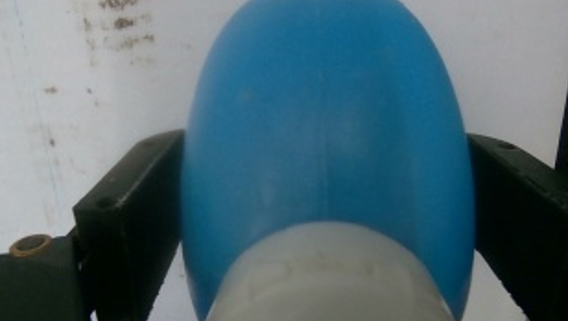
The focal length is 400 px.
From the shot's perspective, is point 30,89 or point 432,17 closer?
point 432,17

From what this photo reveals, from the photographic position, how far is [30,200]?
254mm

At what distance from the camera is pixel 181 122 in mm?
231

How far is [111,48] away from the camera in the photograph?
0.721 ft

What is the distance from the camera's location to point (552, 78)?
0.210 m

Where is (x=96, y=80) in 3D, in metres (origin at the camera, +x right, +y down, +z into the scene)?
(-0.107, -0.046, 0.226)

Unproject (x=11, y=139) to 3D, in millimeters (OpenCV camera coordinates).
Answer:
(-166, -13, 241)

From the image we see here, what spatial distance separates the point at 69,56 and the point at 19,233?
0.125 m

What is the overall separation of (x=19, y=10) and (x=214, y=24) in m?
0.110

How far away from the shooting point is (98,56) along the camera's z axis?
222mm

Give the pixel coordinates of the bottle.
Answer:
(331, 135)

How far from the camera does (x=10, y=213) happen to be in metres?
0.258

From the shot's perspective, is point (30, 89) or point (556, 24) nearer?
point (556, 24)

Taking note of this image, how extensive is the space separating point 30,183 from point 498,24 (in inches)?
11.31

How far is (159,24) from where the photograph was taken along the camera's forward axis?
0.702ft

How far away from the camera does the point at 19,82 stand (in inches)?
9.04

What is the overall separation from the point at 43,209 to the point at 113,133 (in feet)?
0.241
